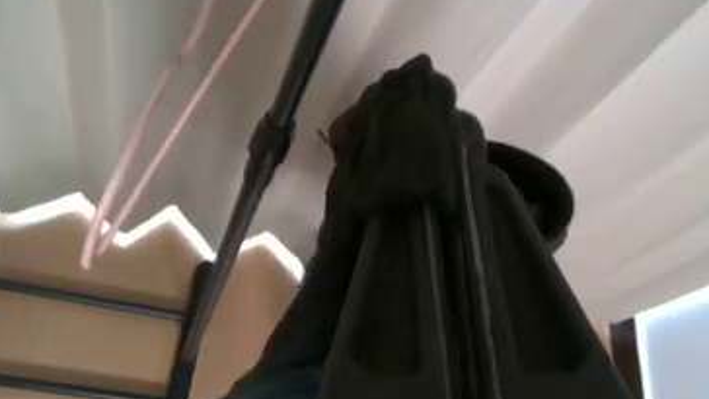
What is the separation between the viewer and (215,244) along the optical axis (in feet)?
4.434

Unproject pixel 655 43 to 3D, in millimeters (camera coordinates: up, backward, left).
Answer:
(185, -722, -357)

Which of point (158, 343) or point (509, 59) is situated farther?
point (158, 343)

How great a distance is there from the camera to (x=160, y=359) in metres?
1.230

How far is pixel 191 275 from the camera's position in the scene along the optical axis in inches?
52.27

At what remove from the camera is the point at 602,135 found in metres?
0.897

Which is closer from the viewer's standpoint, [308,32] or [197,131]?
[308,32]

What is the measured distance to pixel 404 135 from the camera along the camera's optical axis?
0.109 metres

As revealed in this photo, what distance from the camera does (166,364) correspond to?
123.1 cm

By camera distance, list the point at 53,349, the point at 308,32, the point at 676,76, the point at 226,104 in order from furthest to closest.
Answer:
the point at 53,349, the point at 226,104, the point at 676,76, the point at 308,32

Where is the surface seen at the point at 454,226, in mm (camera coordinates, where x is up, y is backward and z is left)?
(-4, -97, -16)

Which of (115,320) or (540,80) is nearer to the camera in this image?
(540,80)

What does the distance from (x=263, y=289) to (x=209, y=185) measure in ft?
0.941

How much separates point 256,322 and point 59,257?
1.314 feet

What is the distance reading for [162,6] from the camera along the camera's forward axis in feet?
2.546

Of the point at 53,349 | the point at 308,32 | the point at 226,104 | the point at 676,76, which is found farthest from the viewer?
the point at 53,349

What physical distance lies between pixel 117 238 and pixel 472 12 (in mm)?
897

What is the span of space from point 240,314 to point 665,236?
84.4 centimetres

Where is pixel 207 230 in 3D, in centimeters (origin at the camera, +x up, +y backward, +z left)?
(-6.5, -133.6, 30.3)

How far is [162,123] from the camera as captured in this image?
3.330 feet

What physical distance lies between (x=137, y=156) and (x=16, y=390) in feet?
1.531

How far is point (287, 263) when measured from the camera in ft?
4.588

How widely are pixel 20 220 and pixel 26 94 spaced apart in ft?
1.341
